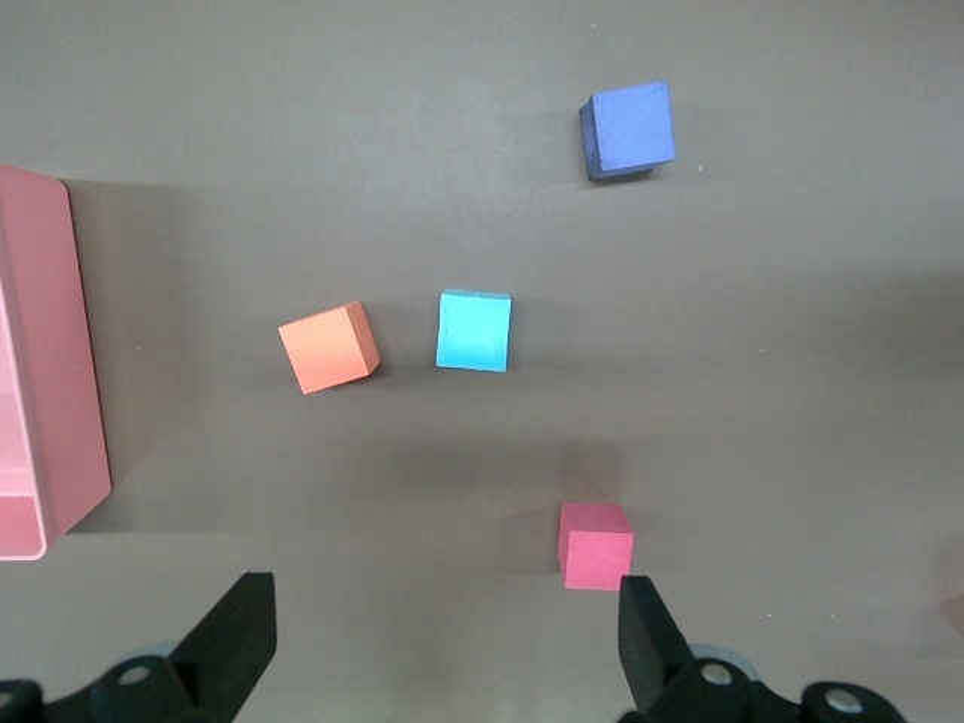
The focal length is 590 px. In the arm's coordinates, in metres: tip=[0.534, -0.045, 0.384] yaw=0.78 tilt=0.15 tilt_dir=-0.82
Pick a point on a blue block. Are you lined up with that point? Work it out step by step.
Blue block: pixel (627, 121)
Spot straight below the gripper: (475, 348)
Error right in the picture ~ 0.123 m
Error up in the picture ~ 0.175 m
Picture right, in the arm's axes = (cos(yaw), sin(yaw)) = (cos(0.78), sin(0.78)) = (0.711, 0.703)
Picture up, in the arm's axes = (-sin(yaw), cos(yaw)) = (-0.703, 0.711)
Move = error right * picture right + error up * picture up = 0.123 * (0.711, 0.703) + 0.175 * (-0.703, 0.711) = (-0.036, 0.211) m
Target = tip + move = (0.534, -0.045) + (-0.036, 0.211) = (0.498, 0.166) m
Distance to move = sqrt((-0.036)**2 + 0.211**2) = 0.214 m
Lined up (within 0.02 m)? 0.214 >= 0.02, so no
